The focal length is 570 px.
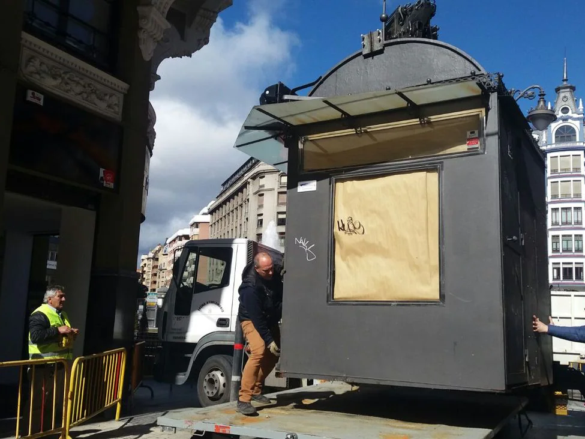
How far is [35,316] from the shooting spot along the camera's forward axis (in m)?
6.37

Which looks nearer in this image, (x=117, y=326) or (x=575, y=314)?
(x=117, y=326)

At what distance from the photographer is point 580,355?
1256cm

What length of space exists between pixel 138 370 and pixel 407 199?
620 cm

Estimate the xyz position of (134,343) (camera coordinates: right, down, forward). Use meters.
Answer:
(-2.57, 2.01, 9.24)

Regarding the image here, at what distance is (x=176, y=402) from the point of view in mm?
10433

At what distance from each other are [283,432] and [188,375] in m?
5.43

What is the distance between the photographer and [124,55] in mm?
9320

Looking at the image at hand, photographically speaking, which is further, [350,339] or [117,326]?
[117,326]

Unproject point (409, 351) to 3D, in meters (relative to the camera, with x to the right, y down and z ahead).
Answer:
(0.99, 1.11, 4.82)

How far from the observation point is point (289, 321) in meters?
5.51

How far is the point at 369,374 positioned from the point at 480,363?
951mm

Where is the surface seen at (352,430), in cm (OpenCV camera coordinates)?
(46, 162, 437)

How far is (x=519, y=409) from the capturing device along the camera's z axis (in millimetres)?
6010

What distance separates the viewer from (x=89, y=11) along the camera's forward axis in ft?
29.8

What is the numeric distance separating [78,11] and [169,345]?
18.5ft

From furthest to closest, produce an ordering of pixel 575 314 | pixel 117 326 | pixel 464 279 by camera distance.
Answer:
pixel 575 314 > pixel 117 326 > pixel 464 279

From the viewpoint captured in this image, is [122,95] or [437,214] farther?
[122,95]

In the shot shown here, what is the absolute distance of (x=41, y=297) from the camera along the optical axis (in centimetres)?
1278

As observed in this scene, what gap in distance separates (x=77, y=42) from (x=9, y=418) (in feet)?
18.3

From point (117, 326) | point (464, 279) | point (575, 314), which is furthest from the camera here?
point (575, 314)

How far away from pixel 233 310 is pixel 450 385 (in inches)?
206

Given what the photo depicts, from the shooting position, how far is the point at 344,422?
479cm
